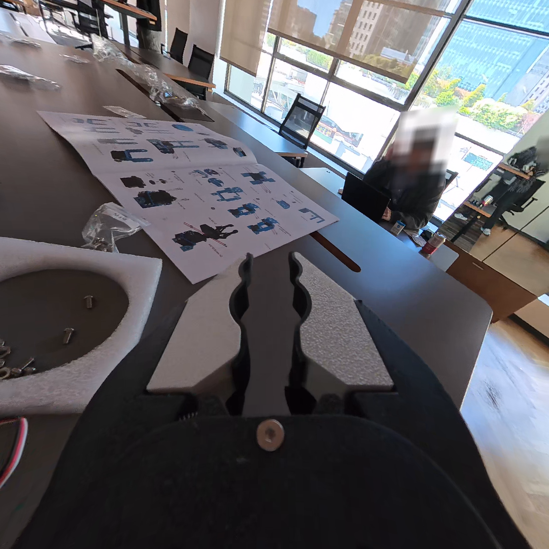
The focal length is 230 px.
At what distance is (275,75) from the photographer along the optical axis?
381.8cm

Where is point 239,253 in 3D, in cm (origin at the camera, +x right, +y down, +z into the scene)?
(-3.9, -2.4, 25.7)

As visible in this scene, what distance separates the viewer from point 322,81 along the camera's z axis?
130.76 inches

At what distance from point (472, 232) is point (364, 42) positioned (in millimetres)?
2635

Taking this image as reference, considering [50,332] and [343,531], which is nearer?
[343,531]

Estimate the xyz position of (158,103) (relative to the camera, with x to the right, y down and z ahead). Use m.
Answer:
(-0.285, -0.419, 0.566)

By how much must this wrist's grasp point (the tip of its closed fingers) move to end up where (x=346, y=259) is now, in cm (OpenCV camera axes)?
(9.9, -0.8, 16.1)

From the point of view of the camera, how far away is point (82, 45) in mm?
4555

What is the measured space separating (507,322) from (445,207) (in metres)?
1.42

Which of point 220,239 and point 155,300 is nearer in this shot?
point 155,300

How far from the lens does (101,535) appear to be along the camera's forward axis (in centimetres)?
3.8

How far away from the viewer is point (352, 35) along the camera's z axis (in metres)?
2.86

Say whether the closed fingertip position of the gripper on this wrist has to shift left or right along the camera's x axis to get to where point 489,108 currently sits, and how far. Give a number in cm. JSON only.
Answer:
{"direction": "right", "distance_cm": 213.5}

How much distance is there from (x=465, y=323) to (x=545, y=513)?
72.50 inches

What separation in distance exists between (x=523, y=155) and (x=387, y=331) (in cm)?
338.3

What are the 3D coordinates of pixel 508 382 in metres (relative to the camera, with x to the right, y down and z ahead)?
(1.782, 0.822, 1.753)

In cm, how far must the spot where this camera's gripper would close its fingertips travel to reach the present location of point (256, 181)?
29.7

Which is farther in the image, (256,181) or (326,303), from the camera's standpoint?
(256,181)

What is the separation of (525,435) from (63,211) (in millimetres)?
2450

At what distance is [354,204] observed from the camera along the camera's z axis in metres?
1.48

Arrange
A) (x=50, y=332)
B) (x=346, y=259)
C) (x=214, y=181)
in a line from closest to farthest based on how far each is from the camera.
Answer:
1. (x=50, y=332)
2. (x=346, y=259)
3. (x=214, y=181)

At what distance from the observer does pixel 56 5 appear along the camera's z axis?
13.995 ft

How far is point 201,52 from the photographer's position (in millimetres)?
2810

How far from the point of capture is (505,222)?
2533 mm

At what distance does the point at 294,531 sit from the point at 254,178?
42.9 cm

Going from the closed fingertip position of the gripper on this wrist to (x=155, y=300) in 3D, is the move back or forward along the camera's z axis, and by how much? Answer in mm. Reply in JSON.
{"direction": "forward", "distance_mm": 33}

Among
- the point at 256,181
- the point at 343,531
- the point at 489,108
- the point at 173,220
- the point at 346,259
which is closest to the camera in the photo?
the point at 343,531
